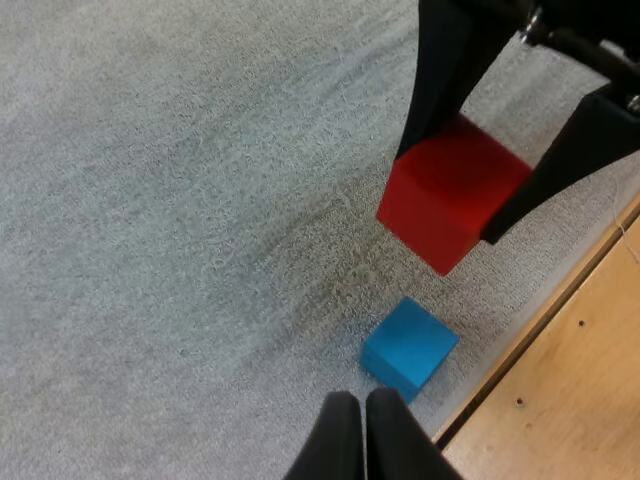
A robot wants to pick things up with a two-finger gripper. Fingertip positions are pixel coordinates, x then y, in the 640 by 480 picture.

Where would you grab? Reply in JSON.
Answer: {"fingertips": [[360, 338], [428, 397]]}

